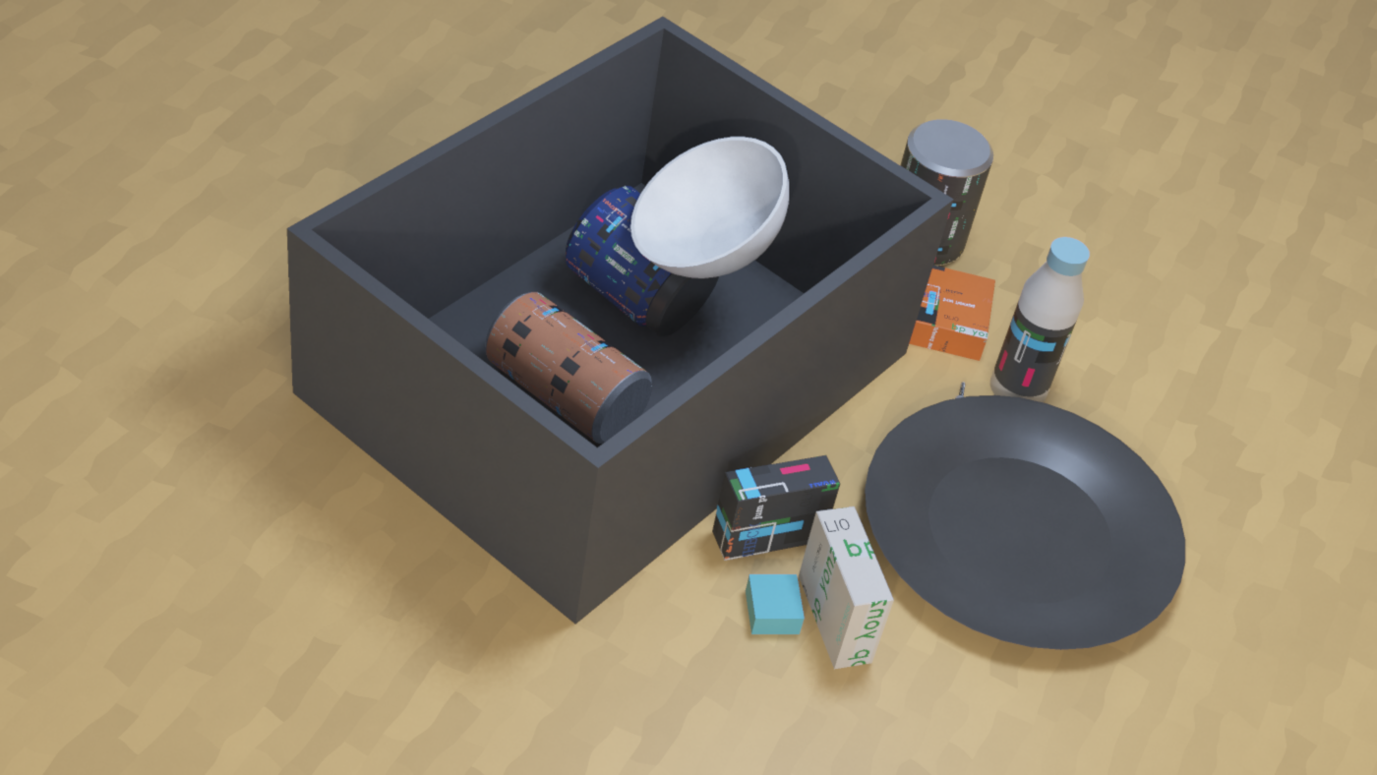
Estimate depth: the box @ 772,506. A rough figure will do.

4 ft

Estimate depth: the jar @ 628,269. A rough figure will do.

5 ft

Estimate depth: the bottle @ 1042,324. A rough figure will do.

5 ft

